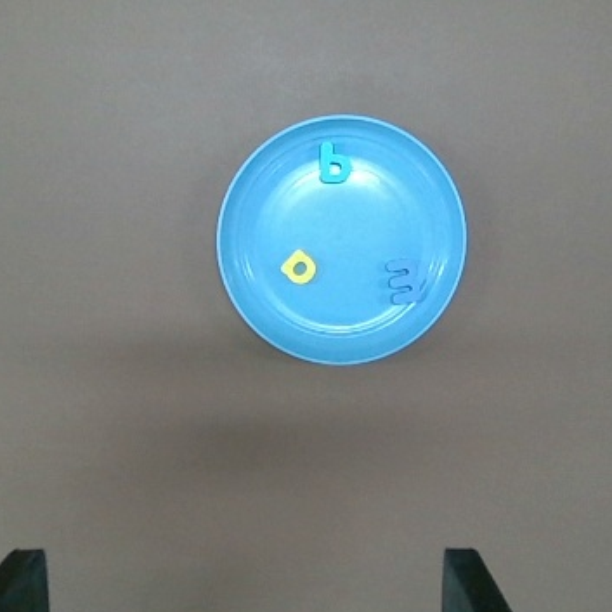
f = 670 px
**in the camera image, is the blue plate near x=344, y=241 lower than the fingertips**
No.

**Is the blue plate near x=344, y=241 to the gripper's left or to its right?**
Right.

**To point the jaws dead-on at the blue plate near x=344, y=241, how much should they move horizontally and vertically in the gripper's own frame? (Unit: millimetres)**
Right 54mm, up 85mm.

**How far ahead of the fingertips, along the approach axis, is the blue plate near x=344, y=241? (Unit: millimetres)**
Approx. 392mm.

